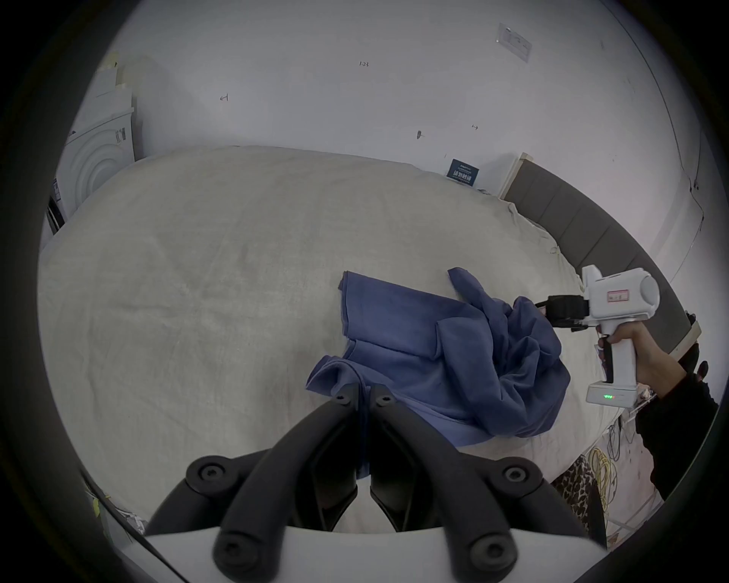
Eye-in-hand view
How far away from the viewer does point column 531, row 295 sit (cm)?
40
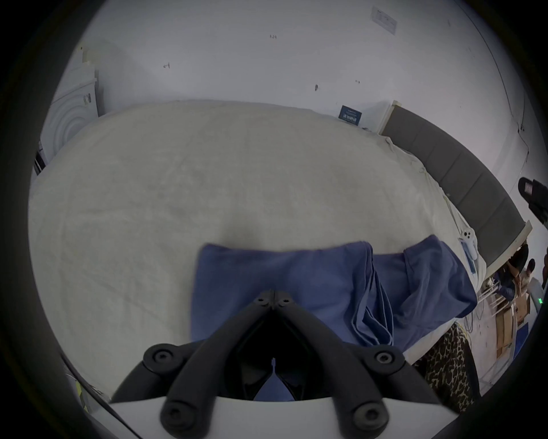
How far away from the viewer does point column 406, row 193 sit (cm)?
39
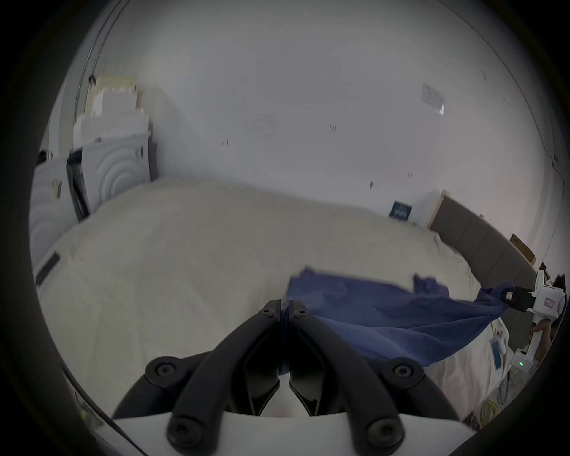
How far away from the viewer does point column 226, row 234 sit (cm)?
53
